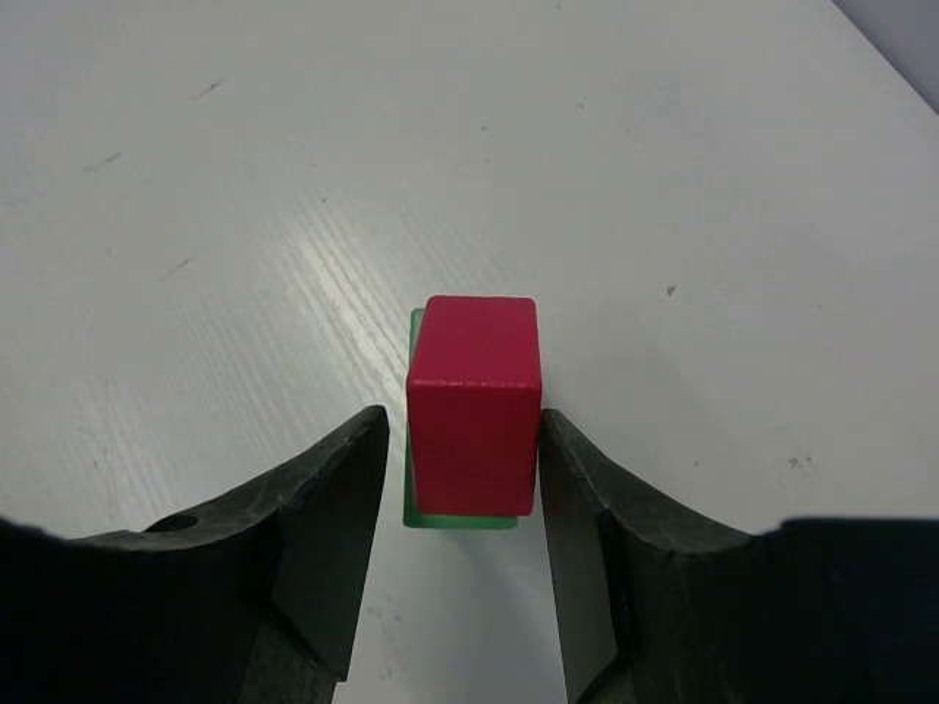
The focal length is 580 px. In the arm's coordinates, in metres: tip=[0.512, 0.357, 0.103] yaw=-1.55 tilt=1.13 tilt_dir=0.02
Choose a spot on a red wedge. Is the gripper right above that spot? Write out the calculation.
Red wedge: pixel (473, 387)
Spot straight below the gripper: (459, 421)
Error right in the picture ~ 0.004 m
Error up in the picture ~ 0.005 m
Picture right, in the arm's axes = (cos(yaw), sin(yaw)) = (cos(-1.55), sin(-1.55)) = (0.021, -1.000)
Picture up, in the arm's axes = (-sin(yaw), cos(yaw)) = (1.000, 0.021)
Move = error right * picture right + error up * picture up = 0.004 * (0.021, -1.000) + 0.005 * (1.000, 0.021) = (0.005, -0.004) m
Target = tip + move = (0.512, 0.357) + (0.005, -0.004) = (0.517, 0.353) m
Distance to move = sqrt(0.005**2 + (-0.004)**2) = 0.006 m
Lined up (within 0.02 m)? 0.006 < 0.02, so yes
